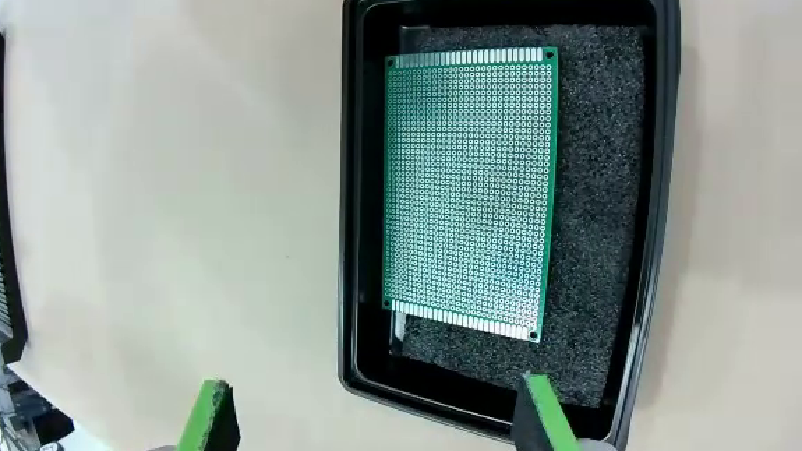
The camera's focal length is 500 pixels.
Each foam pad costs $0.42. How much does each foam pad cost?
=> $0.42
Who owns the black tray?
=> Can't tell from the photo
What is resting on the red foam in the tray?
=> The foam is dark grey or black, not red; a circuit board rests on it
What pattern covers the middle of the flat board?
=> A grid of small round holes
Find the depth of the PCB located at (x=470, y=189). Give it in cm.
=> 20.9
